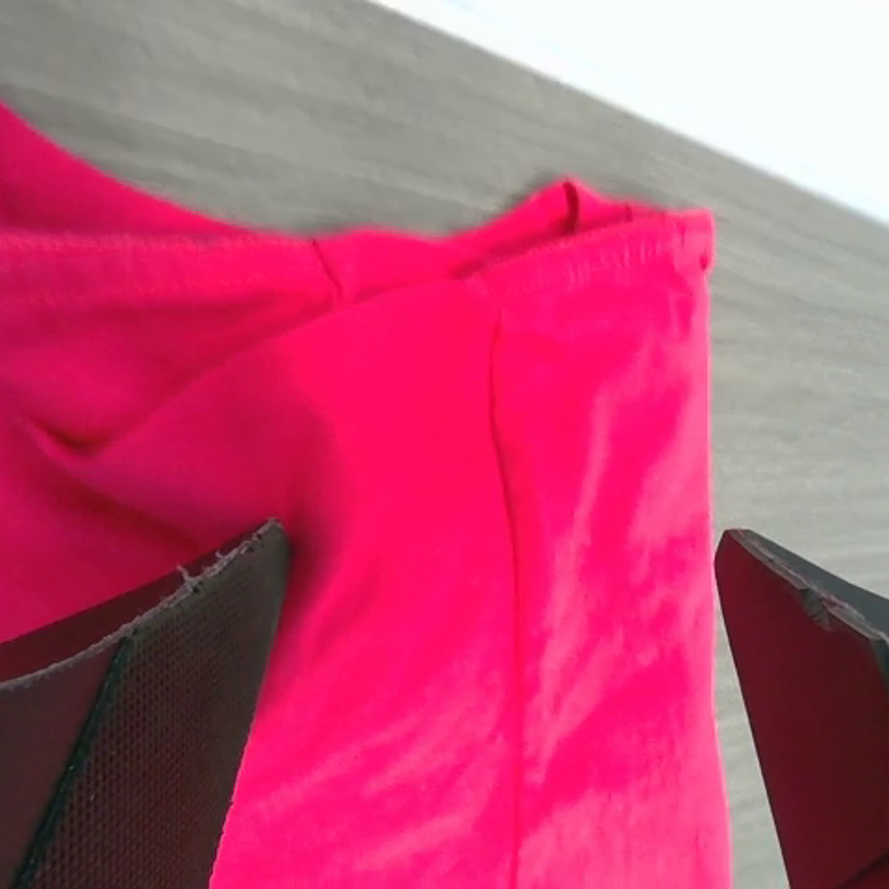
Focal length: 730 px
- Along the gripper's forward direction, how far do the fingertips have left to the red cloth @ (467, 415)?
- Close to 0.03 m.
